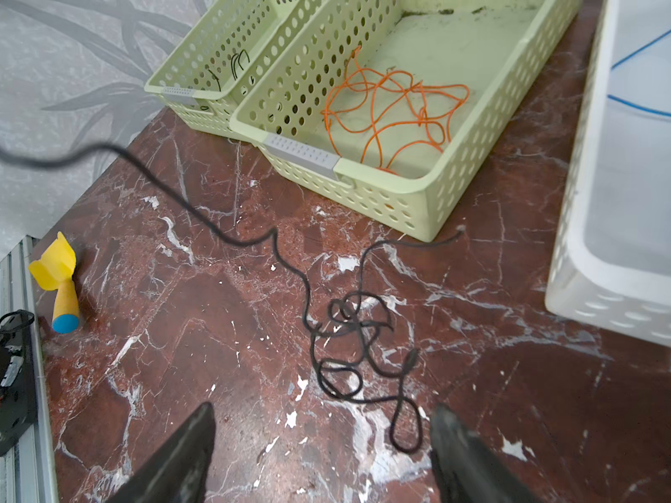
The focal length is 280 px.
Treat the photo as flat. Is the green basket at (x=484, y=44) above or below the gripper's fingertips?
above
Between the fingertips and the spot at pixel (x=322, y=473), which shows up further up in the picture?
the fingertips
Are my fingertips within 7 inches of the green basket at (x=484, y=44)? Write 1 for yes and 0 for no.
0
